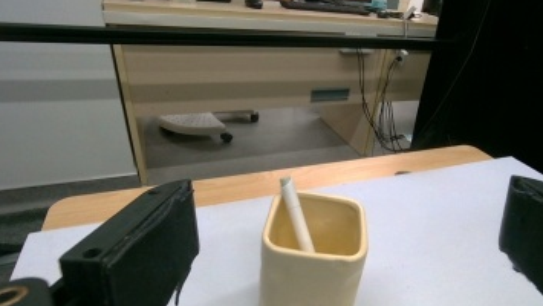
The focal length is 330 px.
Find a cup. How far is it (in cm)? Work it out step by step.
Position in the image: (309, 282)
Opposite edges: (261, 262), (362, 270)
Span in the image = sqrt((362 - 261)^2 + (270 - 262)^2) = 101 px
Real span ≈ 7.7 cm
Depth = focal length * real span / span in the image = 330 * 7.7 / 101 = 25.2 cm
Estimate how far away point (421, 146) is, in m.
1.63
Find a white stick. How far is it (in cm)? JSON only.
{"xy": [289, 196], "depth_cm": 29.1}
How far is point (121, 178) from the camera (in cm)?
140.6
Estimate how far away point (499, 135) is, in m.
1.55
